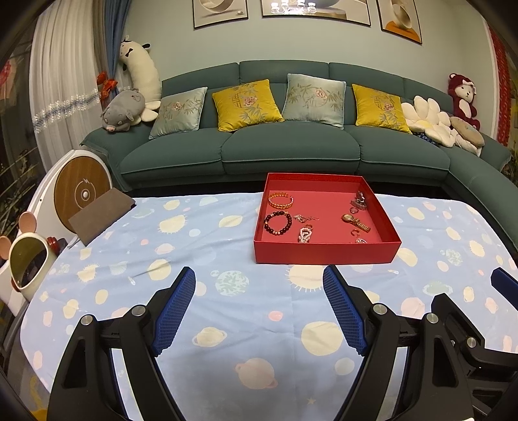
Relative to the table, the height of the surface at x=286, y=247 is 1.5 inches.
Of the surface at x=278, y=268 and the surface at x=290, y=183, the surface at x=290, y=183 is higher.
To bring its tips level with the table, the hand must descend 5.8 inches.
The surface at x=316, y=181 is 1.1 inches above the table.
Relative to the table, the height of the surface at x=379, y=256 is 0.8 inches.
